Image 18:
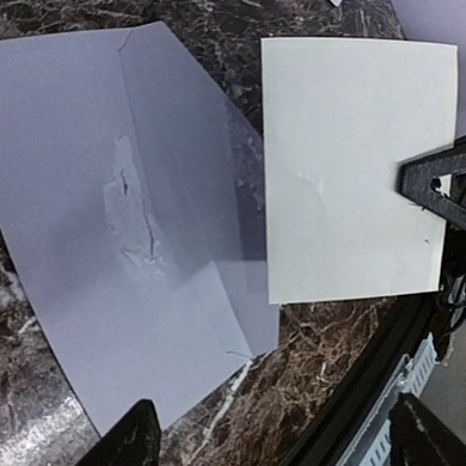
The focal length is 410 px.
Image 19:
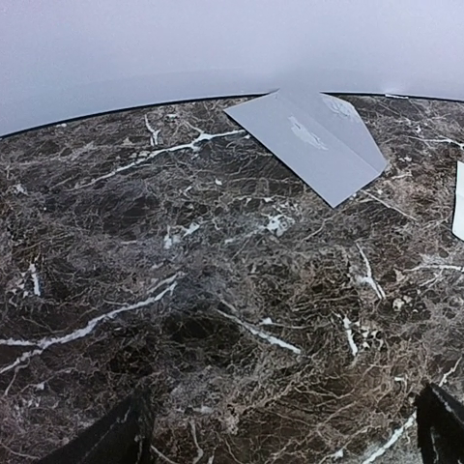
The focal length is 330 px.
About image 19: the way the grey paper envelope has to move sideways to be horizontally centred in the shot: left.
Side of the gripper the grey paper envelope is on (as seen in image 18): left
